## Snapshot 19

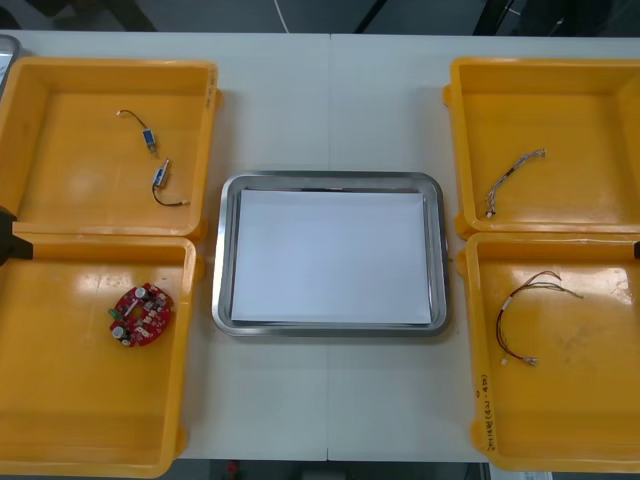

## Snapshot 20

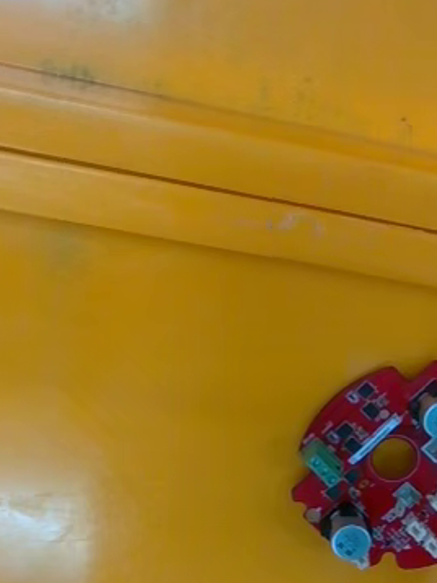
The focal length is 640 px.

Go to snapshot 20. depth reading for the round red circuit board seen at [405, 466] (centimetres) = 27.0
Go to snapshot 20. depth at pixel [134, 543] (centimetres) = 28.1
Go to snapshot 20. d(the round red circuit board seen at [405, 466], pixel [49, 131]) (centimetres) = 19.8
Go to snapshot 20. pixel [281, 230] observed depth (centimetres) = 17.7
